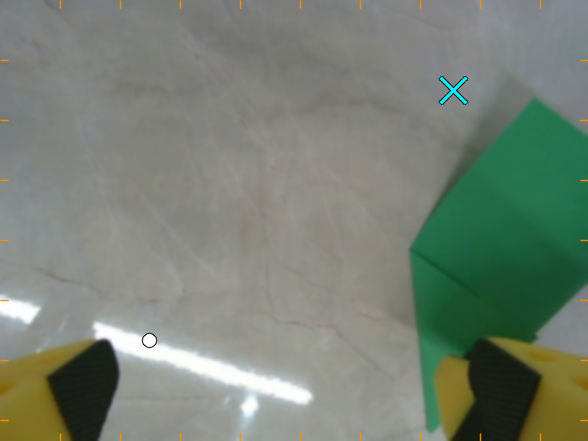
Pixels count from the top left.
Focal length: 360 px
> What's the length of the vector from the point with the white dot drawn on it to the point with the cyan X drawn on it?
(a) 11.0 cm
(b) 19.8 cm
(b) 19.8 cm
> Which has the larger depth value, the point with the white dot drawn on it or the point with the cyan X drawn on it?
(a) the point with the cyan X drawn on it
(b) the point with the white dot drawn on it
(a) the point with the cyan X drawn on it
